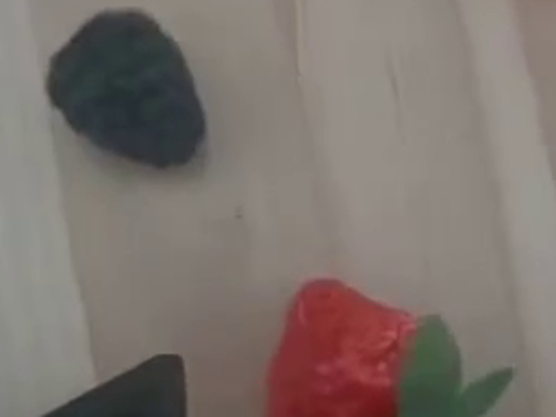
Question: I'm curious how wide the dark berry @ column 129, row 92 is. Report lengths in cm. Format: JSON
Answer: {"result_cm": 2.9}

